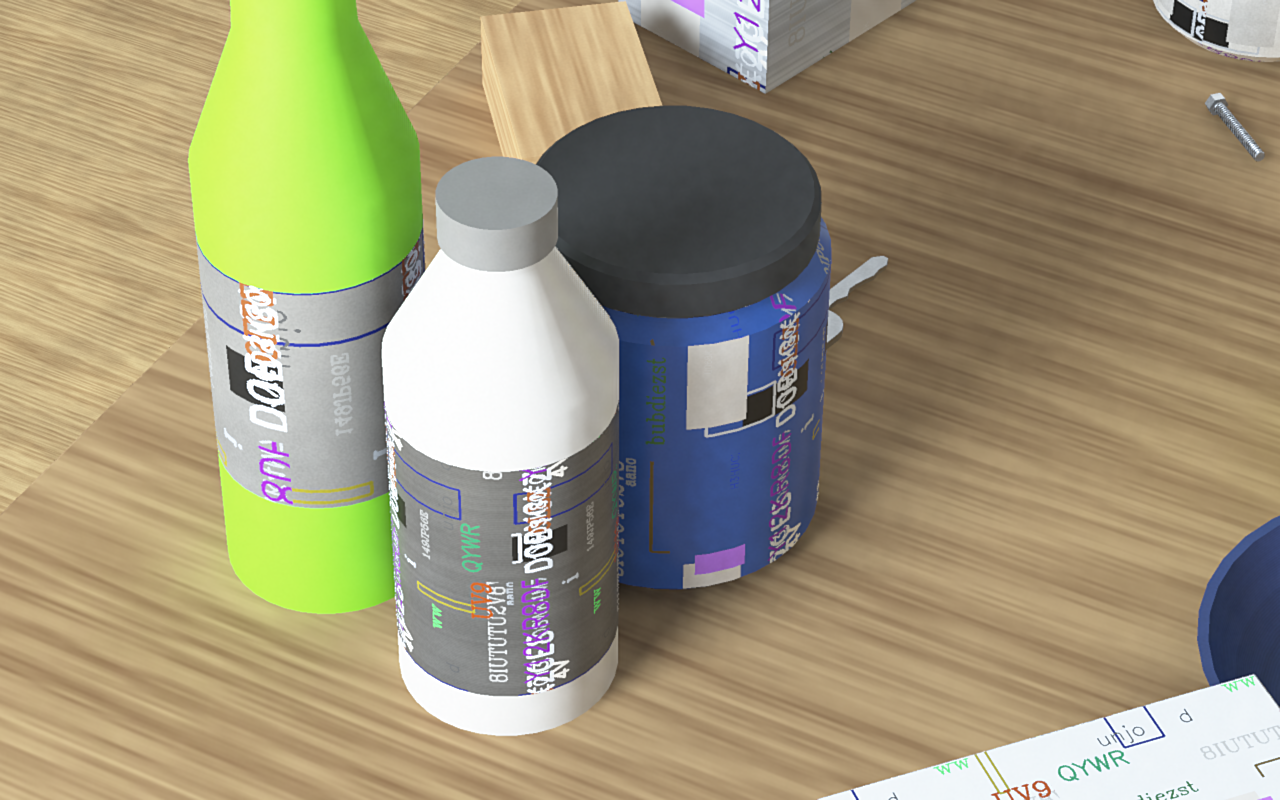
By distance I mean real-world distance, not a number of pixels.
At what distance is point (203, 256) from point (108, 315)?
4.352ft

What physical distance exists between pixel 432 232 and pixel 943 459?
0.626 feet

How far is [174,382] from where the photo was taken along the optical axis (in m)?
0.999

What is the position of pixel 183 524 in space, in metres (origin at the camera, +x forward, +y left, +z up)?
(0.950, 0.132, -0.036)

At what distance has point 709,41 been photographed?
3.683ft

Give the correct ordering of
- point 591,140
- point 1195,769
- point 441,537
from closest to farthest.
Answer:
point 1195,769
point 441,537
point 591,140

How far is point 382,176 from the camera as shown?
2.753ft

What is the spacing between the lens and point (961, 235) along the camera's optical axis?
1.057 meters

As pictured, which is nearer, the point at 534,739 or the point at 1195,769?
the point at 1195,769

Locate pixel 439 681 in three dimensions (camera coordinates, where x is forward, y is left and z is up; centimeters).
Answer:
(88.2, 5.4, -7.6)

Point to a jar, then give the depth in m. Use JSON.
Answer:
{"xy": [703, 331], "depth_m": 0.866}

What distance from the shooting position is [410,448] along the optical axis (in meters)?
0.834

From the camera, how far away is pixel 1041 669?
90.8 centimetres

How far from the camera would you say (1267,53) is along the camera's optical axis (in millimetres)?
1123

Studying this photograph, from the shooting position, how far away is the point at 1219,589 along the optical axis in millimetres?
890

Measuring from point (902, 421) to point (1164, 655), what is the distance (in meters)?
0.119

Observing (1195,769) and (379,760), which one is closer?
(1195,769)

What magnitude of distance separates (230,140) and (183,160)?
148.5cm

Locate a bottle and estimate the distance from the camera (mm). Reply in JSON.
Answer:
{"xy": [503, 464], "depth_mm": 824}
